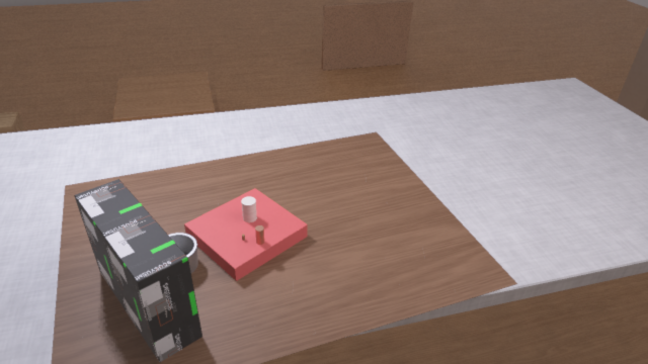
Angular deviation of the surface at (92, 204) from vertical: 90°
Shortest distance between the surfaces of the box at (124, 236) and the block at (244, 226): 70 millimetres
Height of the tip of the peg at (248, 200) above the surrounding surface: 33 millimetres
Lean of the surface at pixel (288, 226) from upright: 90°
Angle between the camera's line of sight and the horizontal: 36°
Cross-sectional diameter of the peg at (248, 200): 21 millimetres
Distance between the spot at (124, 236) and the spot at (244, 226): 208 millimetres
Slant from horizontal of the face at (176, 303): 90°
